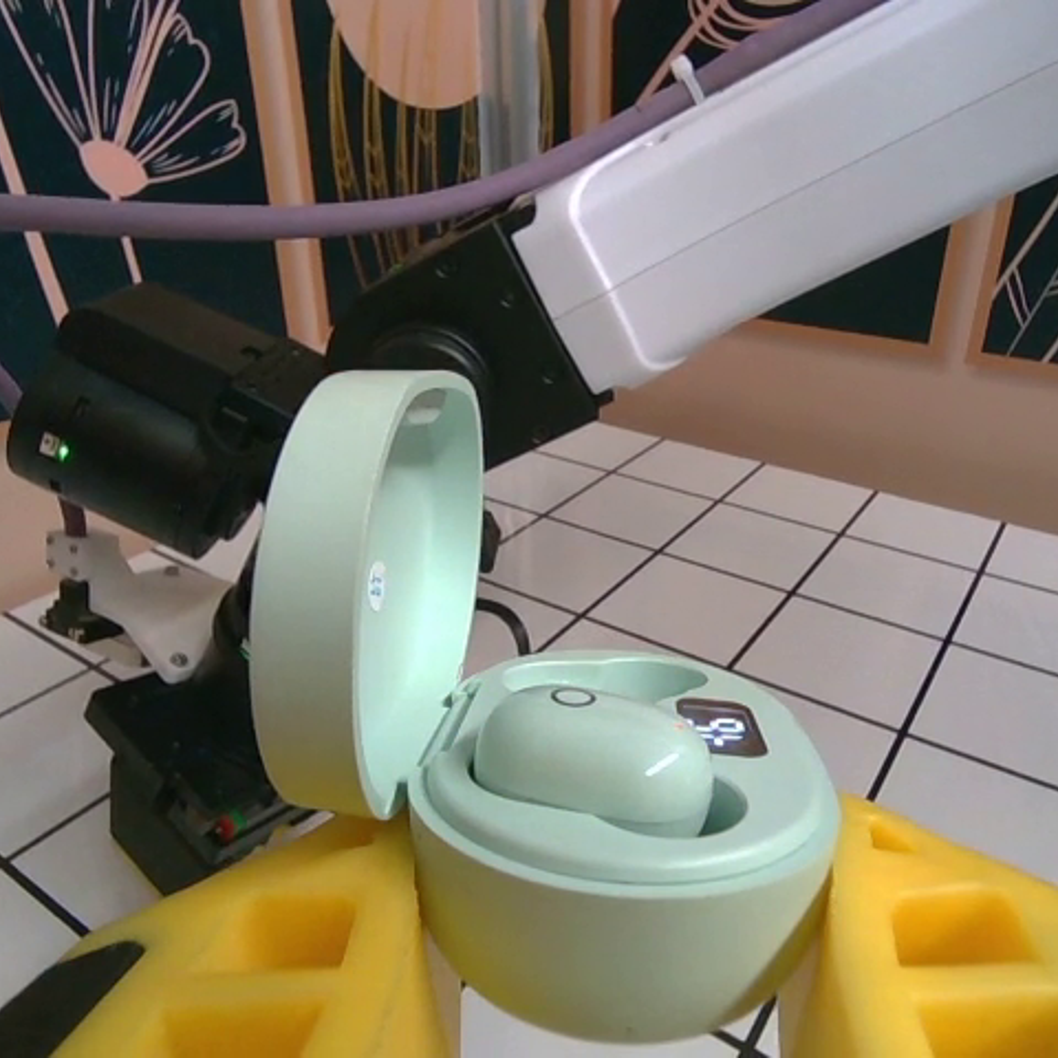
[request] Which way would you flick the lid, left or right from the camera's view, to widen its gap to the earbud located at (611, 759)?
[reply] Left.
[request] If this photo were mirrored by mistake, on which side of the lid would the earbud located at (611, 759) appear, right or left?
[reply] Left.
